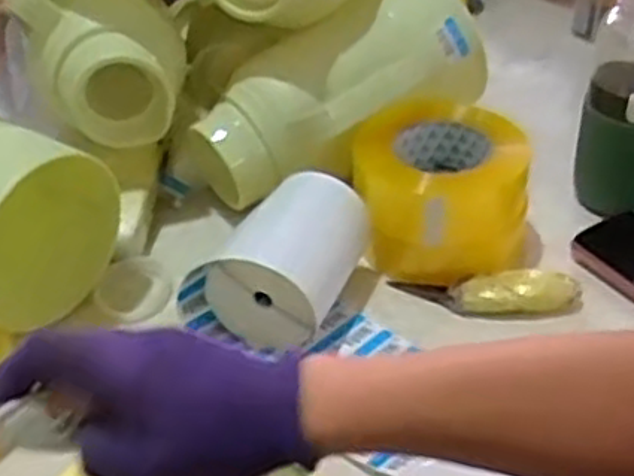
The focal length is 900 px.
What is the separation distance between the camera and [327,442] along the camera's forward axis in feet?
1.407

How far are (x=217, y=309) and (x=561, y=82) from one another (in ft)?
1.603

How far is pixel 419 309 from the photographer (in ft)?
2.238

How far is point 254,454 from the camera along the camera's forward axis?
422 mm

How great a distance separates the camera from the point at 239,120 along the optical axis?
743mm

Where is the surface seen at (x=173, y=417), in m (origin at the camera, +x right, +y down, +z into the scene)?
(-0.066, 0.084, 0.422)

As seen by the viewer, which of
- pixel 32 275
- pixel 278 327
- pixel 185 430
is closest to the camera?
pixel 185 430

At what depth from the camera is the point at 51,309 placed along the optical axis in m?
0.732

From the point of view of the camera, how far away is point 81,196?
0.730 meters

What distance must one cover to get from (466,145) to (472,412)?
0.344m

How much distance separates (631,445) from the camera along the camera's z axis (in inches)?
16.81

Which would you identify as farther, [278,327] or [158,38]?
[158,38]

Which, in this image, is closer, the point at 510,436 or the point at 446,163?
the point at 510,436

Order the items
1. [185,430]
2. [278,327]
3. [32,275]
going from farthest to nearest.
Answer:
[32,275] > [278,327] > [185,430]

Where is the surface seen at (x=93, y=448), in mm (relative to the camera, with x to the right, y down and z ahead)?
(-101, 96, 415)

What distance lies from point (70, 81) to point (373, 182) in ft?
0.842

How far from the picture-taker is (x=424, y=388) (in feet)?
1.411

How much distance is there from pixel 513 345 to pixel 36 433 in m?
0.233

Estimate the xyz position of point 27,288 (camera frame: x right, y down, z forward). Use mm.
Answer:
(-226, 41, 726)

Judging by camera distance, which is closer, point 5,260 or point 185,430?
point 185,430

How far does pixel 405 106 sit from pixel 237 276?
0.688 feet

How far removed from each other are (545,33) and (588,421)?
688 millimetres

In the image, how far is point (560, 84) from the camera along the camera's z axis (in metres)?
0.943
